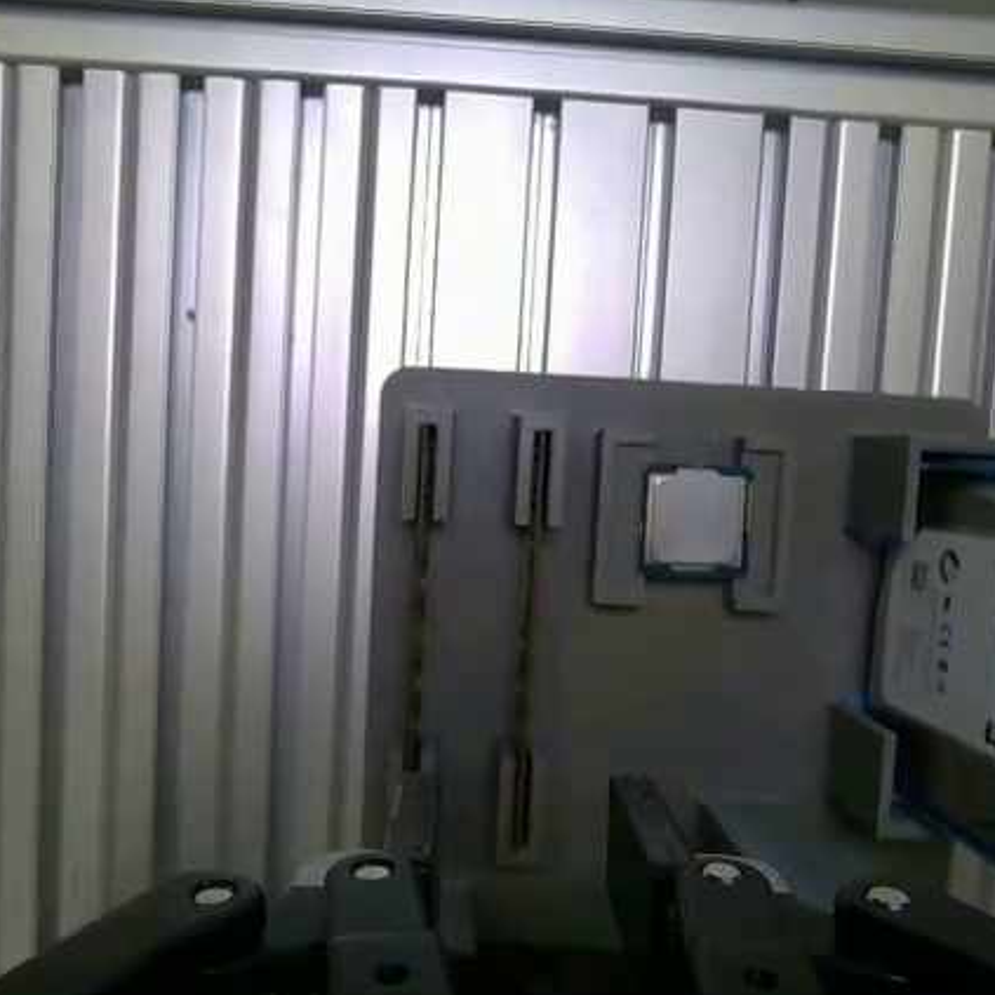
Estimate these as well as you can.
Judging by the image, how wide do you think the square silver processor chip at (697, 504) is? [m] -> 0.033
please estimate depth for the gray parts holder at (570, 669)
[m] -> 0.315
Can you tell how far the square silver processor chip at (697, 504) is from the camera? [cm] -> 30.2
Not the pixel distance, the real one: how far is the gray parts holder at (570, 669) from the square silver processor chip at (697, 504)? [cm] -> 7.0
